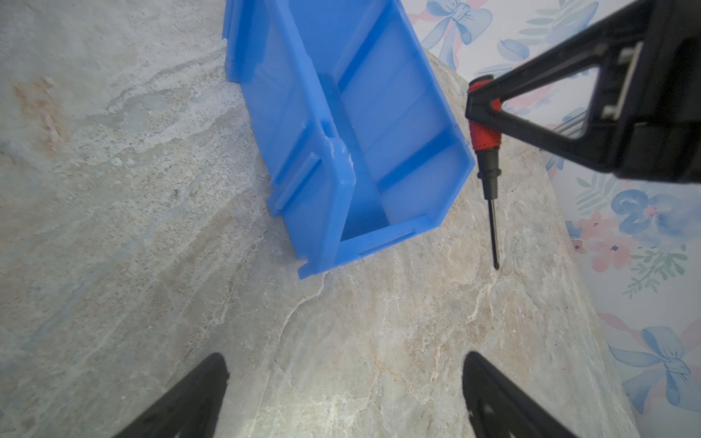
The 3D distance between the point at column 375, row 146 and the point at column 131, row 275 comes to 25cm.
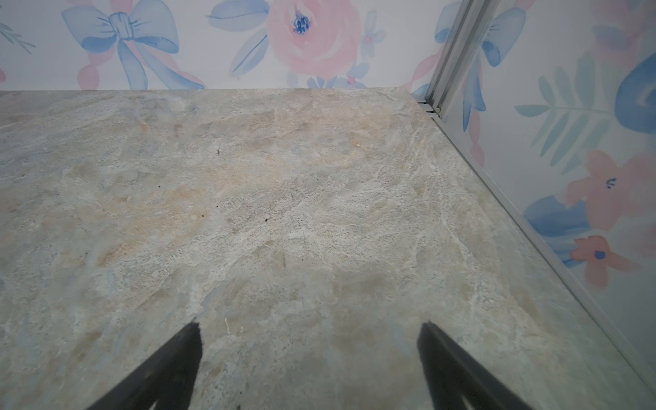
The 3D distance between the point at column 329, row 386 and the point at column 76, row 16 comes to 51cm.
